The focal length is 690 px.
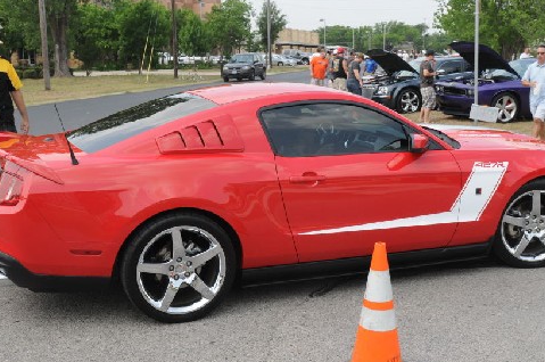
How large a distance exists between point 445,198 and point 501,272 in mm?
839

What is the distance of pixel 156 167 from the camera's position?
13.8 ft

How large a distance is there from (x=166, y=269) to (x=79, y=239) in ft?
1.80

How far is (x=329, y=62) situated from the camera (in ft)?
76.2

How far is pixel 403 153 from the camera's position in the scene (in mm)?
4775

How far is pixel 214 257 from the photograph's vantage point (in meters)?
4.32

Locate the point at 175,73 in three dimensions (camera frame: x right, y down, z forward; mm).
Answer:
(-6507, -7237, 46367)

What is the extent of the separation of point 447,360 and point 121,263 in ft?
6.48

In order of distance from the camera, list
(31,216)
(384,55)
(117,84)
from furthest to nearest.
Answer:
(117,84)
(384,55)
(31,216)

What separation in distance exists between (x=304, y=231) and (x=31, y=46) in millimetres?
52575

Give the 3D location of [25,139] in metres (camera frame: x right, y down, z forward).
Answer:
(-1.80, -0.30, 5.03)

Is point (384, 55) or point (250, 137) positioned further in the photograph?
point (384, 55)

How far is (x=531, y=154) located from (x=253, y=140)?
2.18 meters

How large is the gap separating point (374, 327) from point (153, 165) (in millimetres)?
1697

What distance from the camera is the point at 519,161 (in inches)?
200

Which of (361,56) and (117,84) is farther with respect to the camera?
(117,84)

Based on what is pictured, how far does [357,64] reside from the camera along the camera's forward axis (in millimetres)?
16847

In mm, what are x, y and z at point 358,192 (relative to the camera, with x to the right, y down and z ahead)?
(579, 80, 4592)

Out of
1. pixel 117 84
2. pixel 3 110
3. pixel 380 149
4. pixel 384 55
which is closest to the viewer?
pixel 380 149

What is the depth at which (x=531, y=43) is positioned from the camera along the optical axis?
28976 mm

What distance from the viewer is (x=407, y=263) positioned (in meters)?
4.86

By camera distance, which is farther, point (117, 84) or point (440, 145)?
point (117, 84)

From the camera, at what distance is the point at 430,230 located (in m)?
4.83
